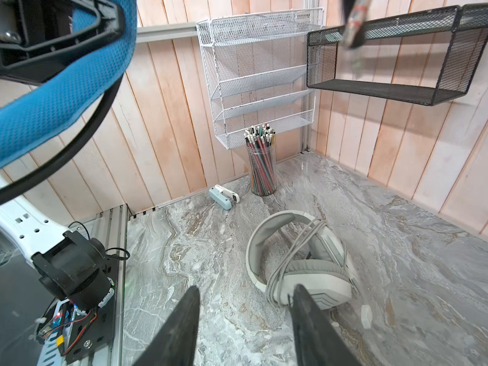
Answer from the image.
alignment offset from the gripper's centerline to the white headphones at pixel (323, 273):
right 4.6 in / down 6.3 in
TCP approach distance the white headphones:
5.6 in
